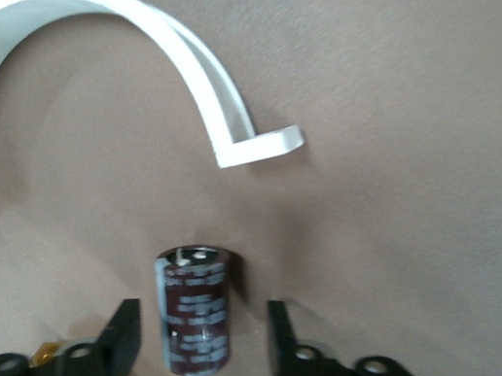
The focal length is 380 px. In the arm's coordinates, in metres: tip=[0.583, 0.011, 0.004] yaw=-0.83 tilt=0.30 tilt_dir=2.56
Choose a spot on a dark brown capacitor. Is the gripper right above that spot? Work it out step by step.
Dark brown capacitor: at (196, 318)
Where the gripper would land: (202, 332)
Error right in the picture ≈ 0.004 m
Error up in the picture ≈ 0.014 m
Picture right, in the arm's axes = (cos(yaw), sin(yaw)) = (cos(-0.83), sin(-0.83)) = (0.675, -0.738)
Picture up, in the arm's axes = (-sin(yaw), cos(yaw)) = (0.738, 0.675)
Move = error right × picture right + error up × picture up = 0.004 × (0.675, -0.738) + 0.014 × (0.738, 0.675) = (0.013, 0.006) m
New position = tip + move = (0.583, 0.011) + (0.013, 0.006) = (0.596, 0.017) m
Distance to move = √(0.013² + 0.006²) = 0.014 m
Lined up (within 0.02 m)? 0.014 < 0.02, so yes
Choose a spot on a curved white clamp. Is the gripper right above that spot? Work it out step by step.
Curved white clamp: at (20, 16)
Where the gripper would land: (202, 332)
Error right in the picture ≈ -0.077 m
Error up in the picture ≈ 0.137 m
Picture right, in the arm's axes = (cos(yaw), sin(yaw)) = (cos(-0.83), sin(-0.83)) = (0.675, -0.738)
Picture up, in the arm's axes = (-sin(yaw), cos(yaw)) = (0.738, 0.675)
Move = error right × picture right + error up × picture up = -0.077 × (0.675, -0.738) + 0.137 × (0.738, 0.675) = (0.049, 0.149) m
New position = tip + move = (0.583, 0.011) + (0.049, 0.149) = (0.632, 0.160) m
Distance to move = √(0.049² + 0.149²) = 0.157 m
Lined up (within 0.02 m)? 0.157 ≥ 0.02, so no
